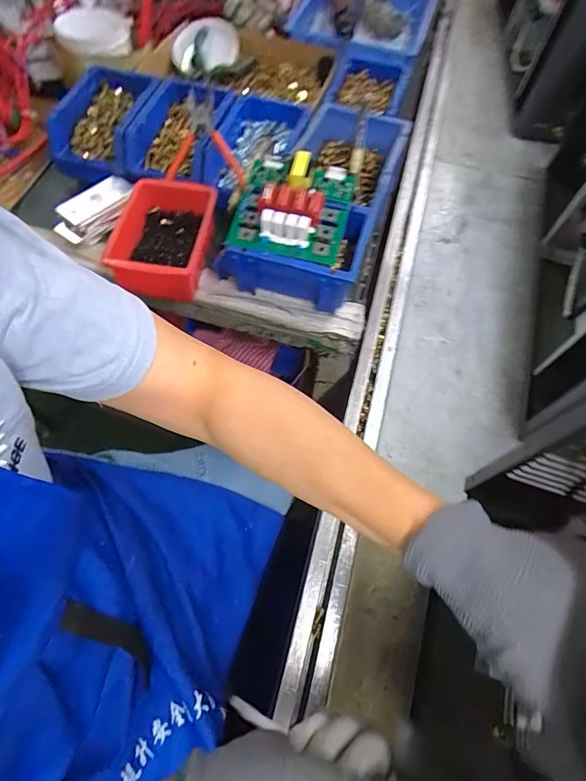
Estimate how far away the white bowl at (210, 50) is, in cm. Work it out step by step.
Edge pixels: (171, 47), (239, 47)
Actual span ≈ 10.8 cm
Apparent span = 239 - 171 = 68 px
Focal length ≈ 410 px
Distance from the camera = focal length × actual span / apparent span = 410 × 10.8 / 68 = 65.1 cm
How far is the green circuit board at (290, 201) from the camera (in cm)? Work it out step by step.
Edge pixels: (239, 197), (346, 224)
Actual span ≈ 11.7 cm
Apparent span = √((346 - 239)² + (224 - 197)²) = 110 px
Distance from the camera = focal length × actual span / apparent span = 410 × 11.7 / 110 = 43.6 cm
